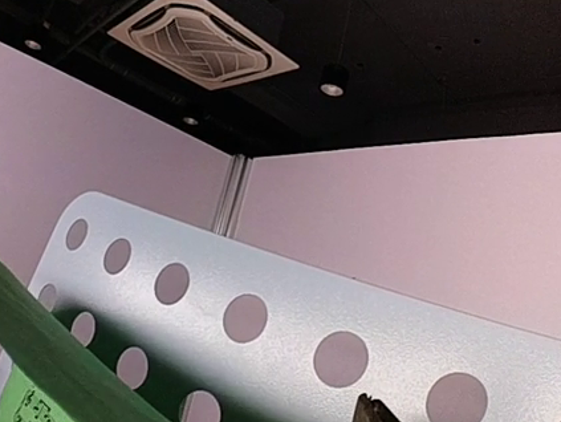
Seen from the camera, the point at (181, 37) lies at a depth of 2.7 metres.
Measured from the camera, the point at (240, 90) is 3.6 metres away.
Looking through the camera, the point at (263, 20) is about 2.6 metres away.
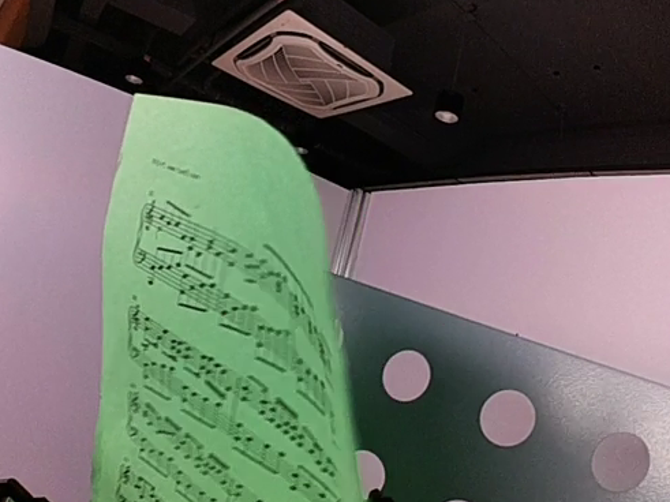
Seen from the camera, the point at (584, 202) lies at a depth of 0.5 metres.
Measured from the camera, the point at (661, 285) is 0.4 metres away.
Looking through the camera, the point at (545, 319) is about 0.5 metres away.
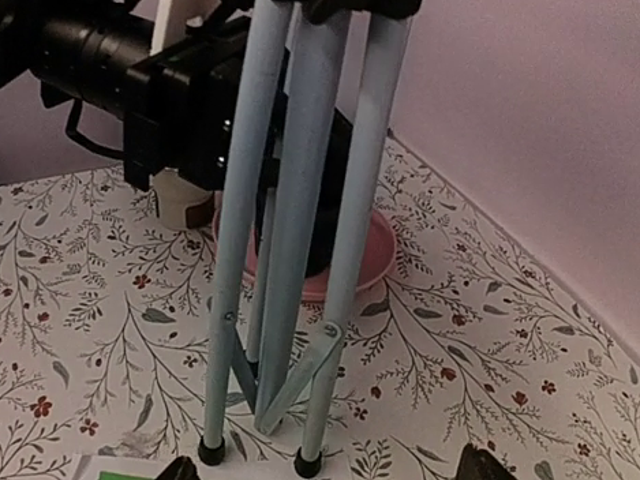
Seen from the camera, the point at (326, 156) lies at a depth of 0.2 metres.
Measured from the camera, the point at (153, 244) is 0.5 metres away.
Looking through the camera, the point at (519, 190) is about 0.6 metres away.
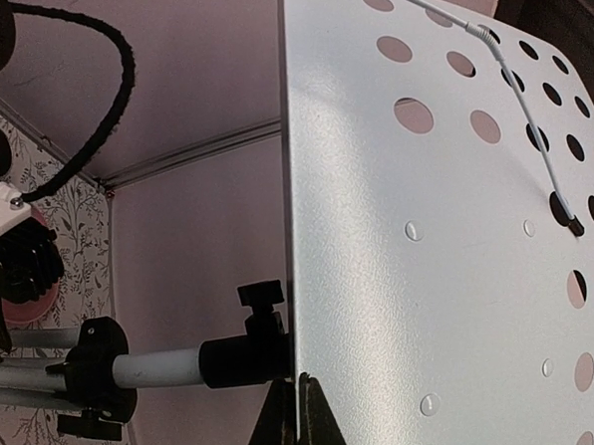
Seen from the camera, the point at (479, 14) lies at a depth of 0.2 metres.
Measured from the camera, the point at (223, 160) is 0.8 metres away.
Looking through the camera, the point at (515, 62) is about 0.2 metres away.
